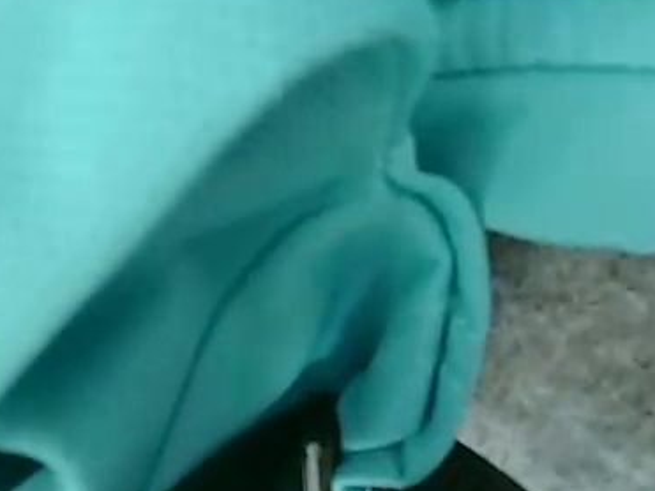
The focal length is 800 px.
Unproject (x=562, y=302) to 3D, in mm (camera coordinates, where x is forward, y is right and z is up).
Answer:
(109, 32, -8)

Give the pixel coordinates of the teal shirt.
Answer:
[191, 218]

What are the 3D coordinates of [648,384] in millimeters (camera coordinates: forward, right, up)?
(118, 49, -21)

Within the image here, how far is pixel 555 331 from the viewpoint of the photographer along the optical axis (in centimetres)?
11.2

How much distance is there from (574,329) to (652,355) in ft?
0.045

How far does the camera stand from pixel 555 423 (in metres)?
0.122

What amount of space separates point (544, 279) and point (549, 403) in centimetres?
2.4

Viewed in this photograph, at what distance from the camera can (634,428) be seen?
0.404 feet

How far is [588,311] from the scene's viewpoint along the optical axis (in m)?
0.110

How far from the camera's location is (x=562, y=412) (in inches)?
4.76

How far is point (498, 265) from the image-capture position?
0.103 metres

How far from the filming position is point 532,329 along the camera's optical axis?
111 mm

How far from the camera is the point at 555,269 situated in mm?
106
